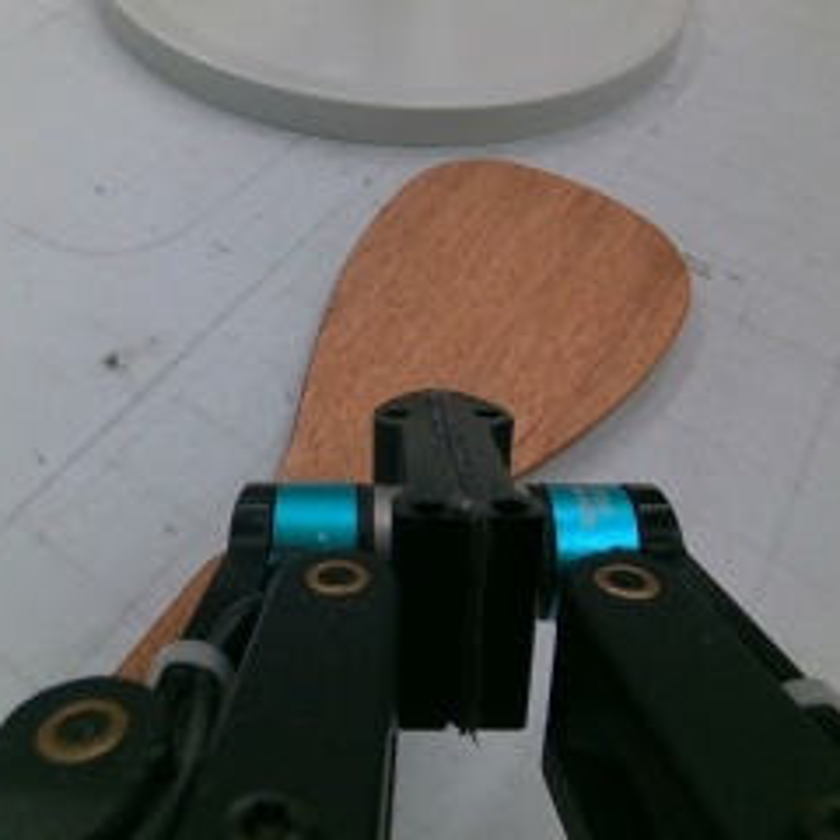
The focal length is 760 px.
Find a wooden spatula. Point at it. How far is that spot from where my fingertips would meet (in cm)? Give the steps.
Where the fingertips would meet: at (425, 470), depth: about 11.4 cm
Wooden spatula: at (512, 302), depth: about 17.9 cm
Forward = object depth - fingertip depth = 17.9 - 11.4 = 6.5 cm
Right of the fingertips: about 2.6 cm
Down from the fingertips: about -3.5 cm
Straight-line distance = sqrt(forward^2 + right^2 + down^2) = sqrt(6.5^2 + 2.6^2 + (-3.5)^2) = 7.8 cm
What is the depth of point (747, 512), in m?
0.155
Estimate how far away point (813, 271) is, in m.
0.198
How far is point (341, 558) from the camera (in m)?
0.065
